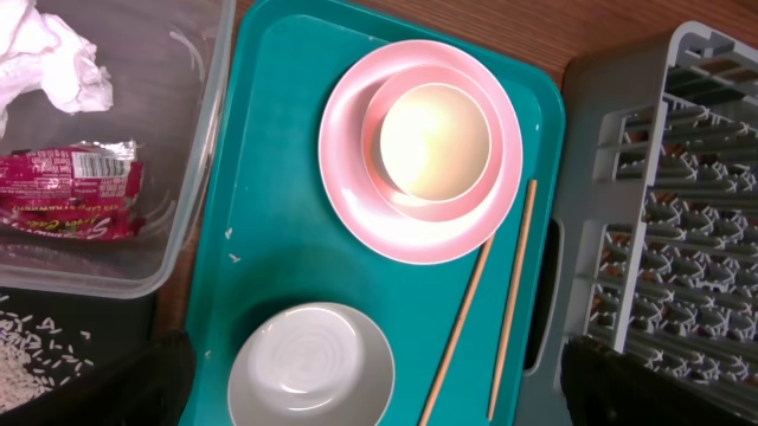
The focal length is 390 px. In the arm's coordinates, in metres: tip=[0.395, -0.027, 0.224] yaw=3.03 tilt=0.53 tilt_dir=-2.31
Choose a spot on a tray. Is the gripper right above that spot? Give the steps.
Tray: pixel (303, 262)
Going straight down, the gripper lands at: (288, 245)
Offset right in the image ~ 0.013 m
Offset up in the image ~ -0.014 m
Image right, in the arm's axes = (cos(yaw), sin(yaw)) = (cos(3.03), sin(3.03)) = (-0.994, 0.111)
Image up, in the arm's axes = (-sin(yaw), cos(yaw)) = (-0.111, -0.994)
Move = offset right * image right + offset up * image up = 0.013 * (-0.994, 0.111) + (-0.014) * (-0.111, -0.994) = (-0.011, 0.015) m
Goal = tip + move = (0.395, -0.027) + (-0.011, 0.015) = (0.384, -0.012) m
Length of the move = sqrt((-0.011)**2 + 0.015**2) = 0.019 m
Lined up (within 0.02 m)? 0.019 < 0.02, so yes
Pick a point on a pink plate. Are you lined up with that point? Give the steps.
Pink plate: pixel (417, 241)
Going straight down, the gripper lands at: (288, 245)
Offset right in the image ~ 0.109 m
Offset up in the image ~ 0.001 m
Image right, in the arm's axes = (cos(yaw), sin(yaw)) = (cos(3.03), sin(3.03)) = (-0.994, 0.111)
Image up, in the arm's axes = (-sin(yaw), cos(yaw)) = (-0.111, -0.994)
Move = offset right * image right + offset up * image up = 0.109 * (-0.994, 0.111) + 0.001 * (-0.111, -0.994) = (-0.108, 0.011) m
Goal = tip + move = (0.395, -0.027) + (-0.108, 0.011) = (0.287, -0.016) m
Length of the move = sqrt((-0.108)**2 + 0.011**2) = 0.109 m
Lined up (within 0.02 m)? 0.109 >= 0.02, so no
